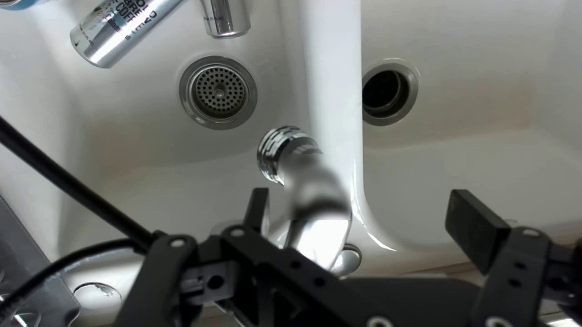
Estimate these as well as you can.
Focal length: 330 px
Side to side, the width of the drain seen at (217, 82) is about 11.5 cm.
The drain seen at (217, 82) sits 50.2 cm from the camera.
